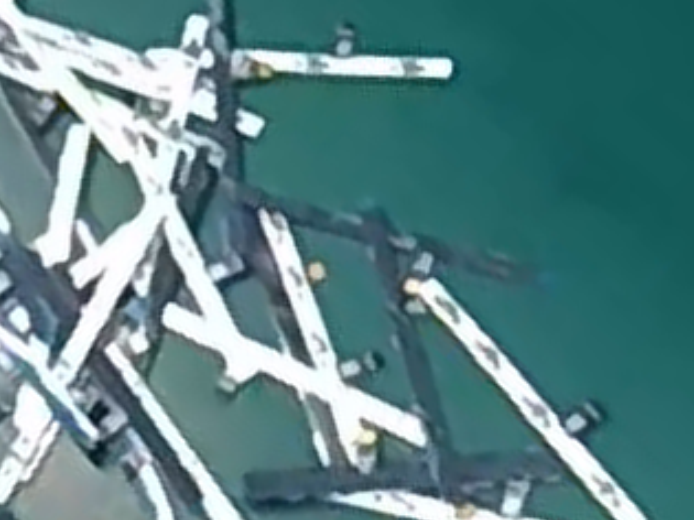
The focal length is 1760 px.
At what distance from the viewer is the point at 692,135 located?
0.328 metres

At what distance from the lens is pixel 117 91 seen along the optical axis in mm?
345

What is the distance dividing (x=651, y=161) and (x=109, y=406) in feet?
0.356

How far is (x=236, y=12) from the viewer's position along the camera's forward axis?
13.83 inches

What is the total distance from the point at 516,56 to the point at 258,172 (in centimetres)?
5.5

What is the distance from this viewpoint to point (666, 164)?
0.326 metres

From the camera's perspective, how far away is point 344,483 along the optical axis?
1.007ft

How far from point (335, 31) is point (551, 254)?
2.58 inches

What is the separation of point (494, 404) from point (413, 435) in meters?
0.015

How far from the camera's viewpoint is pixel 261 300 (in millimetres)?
322

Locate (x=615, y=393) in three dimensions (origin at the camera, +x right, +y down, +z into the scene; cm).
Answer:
(4.7, 2.4, 30.8)

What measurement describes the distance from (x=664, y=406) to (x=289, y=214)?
7.8cm

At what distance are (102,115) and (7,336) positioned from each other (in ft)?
0.153

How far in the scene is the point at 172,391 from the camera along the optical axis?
1.045ft

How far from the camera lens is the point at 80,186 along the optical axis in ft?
1.102

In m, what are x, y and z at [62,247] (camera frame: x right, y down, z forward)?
(-0.052, -0.002, 0.330)

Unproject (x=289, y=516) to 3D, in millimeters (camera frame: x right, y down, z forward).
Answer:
(-10, 44, 305)

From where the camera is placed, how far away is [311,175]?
33.3 centimetres
